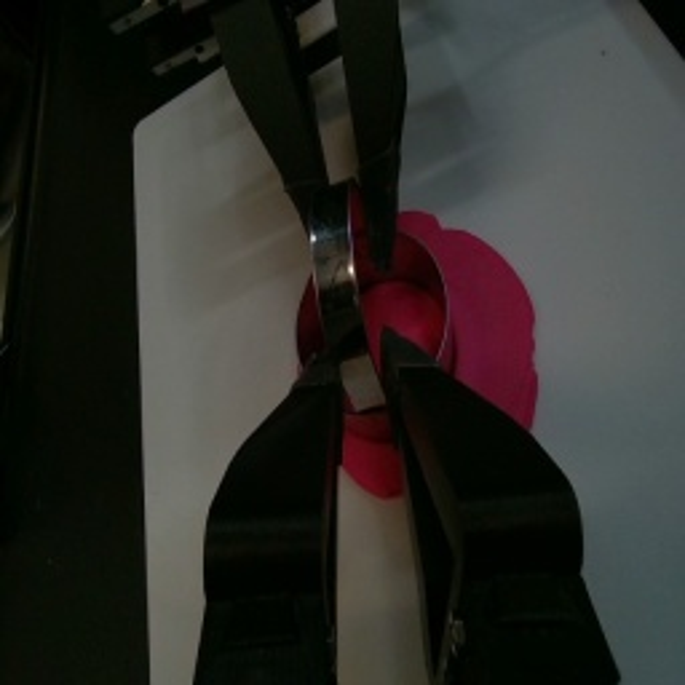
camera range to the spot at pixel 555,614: 6.7 centimeters.
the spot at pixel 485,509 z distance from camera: 7.2 centimeters.
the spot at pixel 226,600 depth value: 7.1 centimeters.
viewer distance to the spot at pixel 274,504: 7.6 centimeters.
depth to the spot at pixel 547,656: 6.3 centimeters.
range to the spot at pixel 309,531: 7.2 centimeters.
